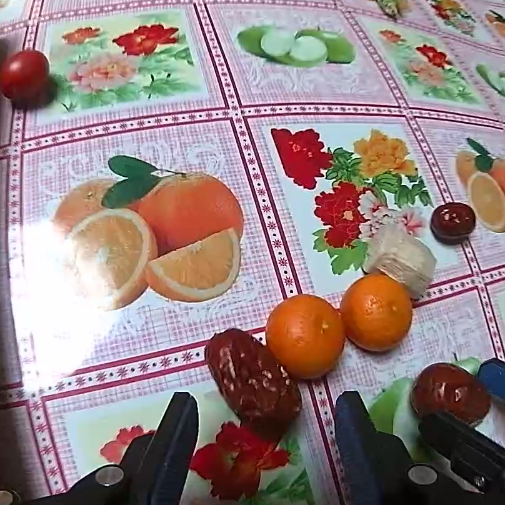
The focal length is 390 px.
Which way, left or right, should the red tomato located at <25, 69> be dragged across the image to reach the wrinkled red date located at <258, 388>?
right
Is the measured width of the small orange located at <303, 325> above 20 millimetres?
yep
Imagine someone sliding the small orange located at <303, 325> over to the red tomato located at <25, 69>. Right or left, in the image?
left
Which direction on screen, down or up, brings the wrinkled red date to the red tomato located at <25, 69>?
up
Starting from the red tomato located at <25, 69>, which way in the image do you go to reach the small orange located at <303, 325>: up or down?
down
